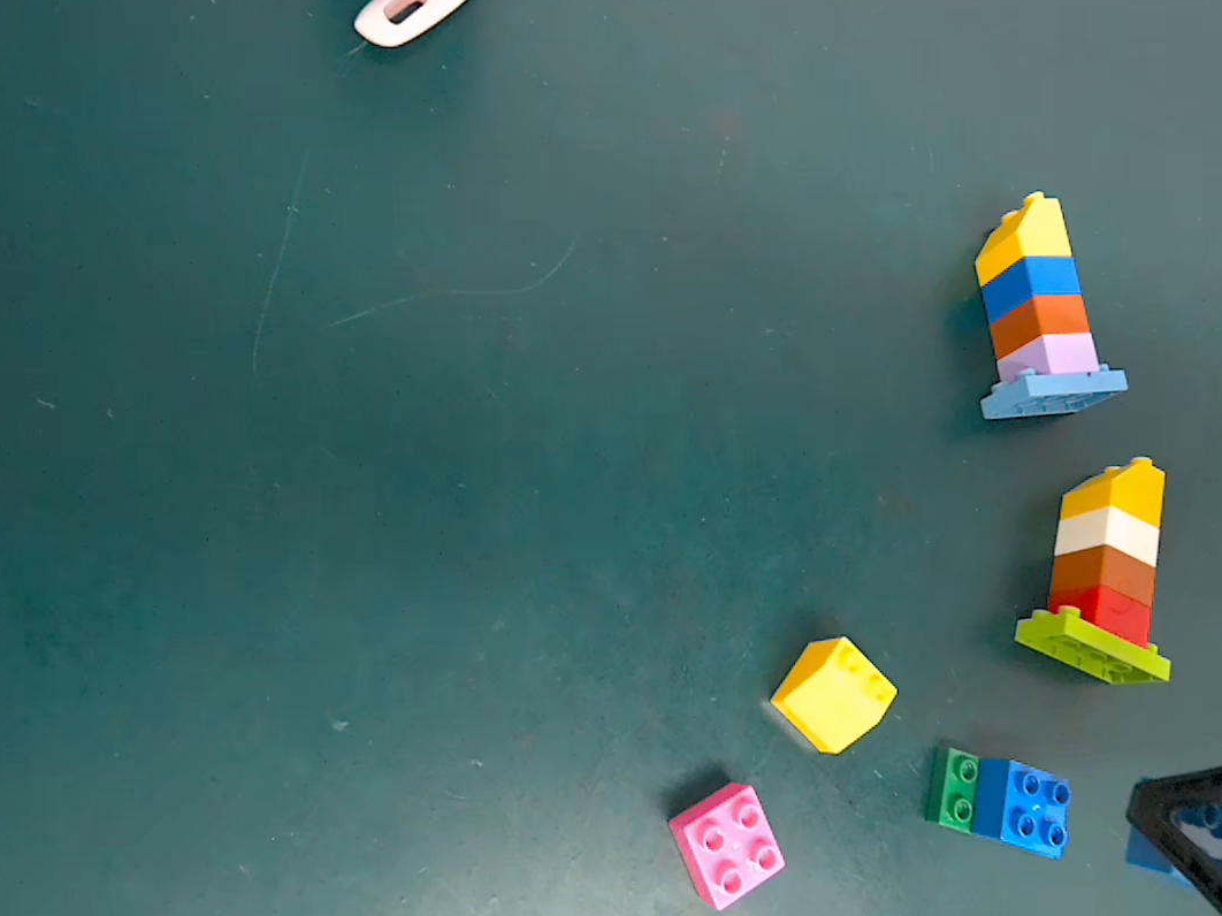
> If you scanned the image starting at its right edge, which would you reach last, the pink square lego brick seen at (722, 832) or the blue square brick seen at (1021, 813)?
the pink square lego brick
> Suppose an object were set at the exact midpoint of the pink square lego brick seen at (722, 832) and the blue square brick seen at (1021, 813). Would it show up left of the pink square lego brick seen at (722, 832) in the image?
no
